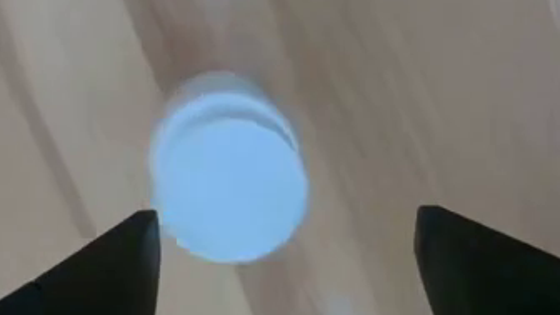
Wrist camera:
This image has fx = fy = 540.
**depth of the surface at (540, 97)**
8 in

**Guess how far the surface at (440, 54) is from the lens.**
8 in

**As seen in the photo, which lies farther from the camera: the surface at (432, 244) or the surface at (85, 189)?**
the surface at (85, 189)

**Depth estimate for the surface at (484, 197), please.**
9 in

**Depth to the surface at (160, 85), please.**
7 in

